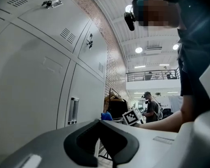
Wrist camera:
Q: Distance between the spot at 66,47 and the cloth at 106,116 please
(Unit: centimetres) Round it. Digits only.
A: 39
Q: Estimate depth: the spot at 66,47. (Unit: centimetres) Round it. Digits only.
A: 20
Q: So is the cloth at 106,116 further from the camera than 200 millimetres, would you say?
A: yes
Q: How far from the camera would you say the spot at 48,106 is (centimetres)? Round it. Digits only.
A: 13
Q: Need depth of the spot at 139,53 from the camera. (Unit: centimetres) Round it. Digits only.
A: 452
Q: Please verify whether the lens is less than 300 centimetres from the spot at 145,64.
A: no
